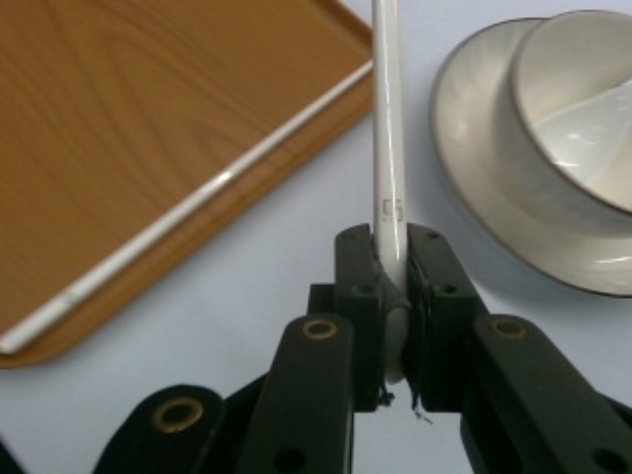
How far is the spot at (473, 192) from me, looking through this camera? 8.7 in
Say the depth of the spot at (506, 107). 7.2 in
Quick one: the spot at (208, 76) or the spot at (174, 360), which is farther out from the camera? The spot at (208, 76)
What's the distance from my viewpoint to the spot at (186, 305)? 8.2 in
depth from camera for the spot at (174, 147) 9.2 in
